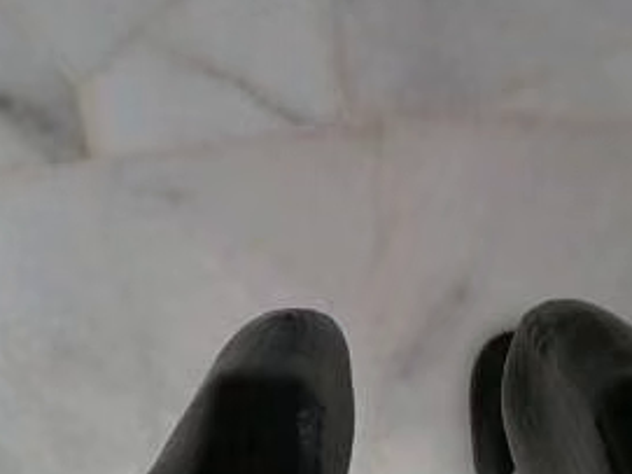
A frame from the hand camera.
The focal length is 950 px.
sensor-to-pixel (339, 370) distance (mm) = 86
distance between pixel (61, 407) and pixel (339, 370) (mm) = 657
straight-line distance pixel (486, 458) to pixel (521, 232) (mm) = 160
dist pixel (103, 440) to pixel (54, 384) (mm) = 56
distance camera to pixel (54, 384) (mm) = 707
